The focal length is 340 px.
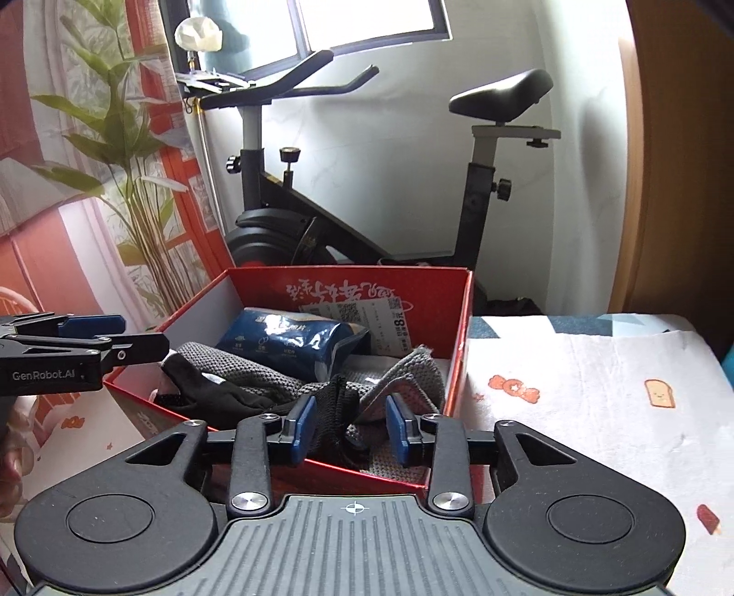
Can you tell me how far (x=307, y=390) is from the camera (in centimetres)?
29.3

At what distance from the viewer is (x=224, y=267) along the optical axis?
839 millimetres

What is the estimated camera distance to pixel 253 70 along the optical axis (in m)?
1.02

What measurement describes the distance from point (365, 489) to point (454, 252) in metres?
0.74

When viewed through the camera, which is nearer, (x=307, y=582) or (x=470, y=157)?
(x=307, y=582)

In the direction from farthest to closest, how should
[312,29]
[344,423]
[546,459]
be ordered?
[312,29], [344,423], [546,459]

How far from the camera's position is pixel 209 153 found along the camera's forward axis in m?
1.08

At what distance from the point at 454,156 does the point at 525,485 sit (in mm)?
1036

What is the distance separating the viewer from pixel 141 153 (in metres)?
0.56

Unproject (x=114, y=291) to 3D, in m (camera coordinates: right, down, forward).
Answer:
(-0.462, -0.054, 0.547)

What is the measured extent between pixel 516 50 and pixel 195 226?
1.00 meters

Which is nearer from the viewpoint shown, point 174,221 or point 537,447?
point 537,447

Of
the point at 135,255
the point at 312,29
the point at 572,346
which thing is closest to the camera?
the point at 572,346

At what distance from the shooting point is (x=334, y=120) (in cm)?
95.3

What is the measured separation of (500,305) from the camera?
3.700 feet

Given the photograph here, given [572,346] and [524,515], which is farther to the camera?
[572,346]

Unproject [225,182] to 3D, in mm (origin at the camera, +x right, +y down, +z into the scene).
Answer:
(-474, -509, 1142)

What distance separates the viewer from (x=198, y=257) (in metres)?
0.75

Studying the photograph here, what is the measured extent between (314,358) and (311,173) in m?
0.95

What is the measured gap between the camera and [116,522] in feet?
0.15

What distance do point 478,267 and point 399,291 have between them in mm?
863

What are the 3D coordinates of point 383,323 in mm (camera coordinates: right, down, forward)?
(34, 4, 376)

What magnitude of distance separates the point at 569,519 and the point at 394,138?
1072mm
